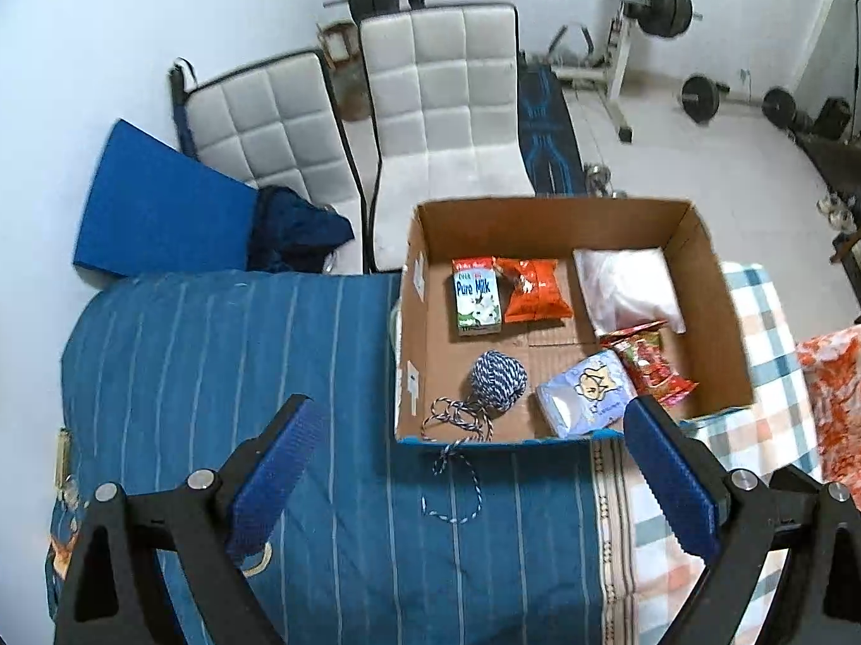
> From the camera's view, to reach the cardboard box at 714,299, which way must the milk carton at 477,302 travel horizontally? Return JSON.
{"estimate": "right"}
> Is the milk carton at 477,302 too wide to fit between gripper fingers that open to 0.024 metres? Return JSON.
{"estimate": true}
